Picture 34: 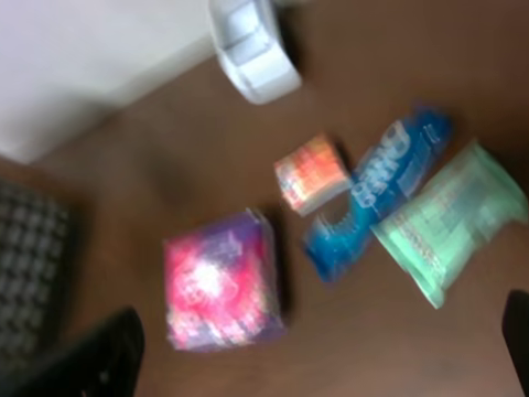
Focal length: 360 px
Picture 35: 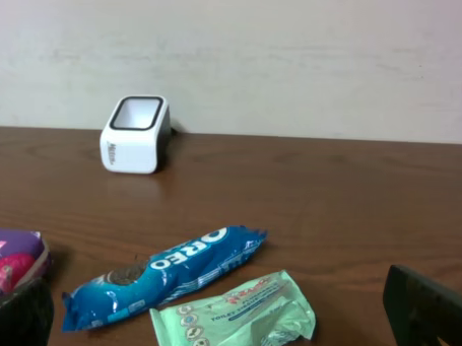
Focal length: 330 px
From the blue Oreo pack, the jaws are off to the right as seen in the photo.
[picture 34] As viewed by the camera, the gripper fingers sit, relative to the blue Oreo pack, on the left.
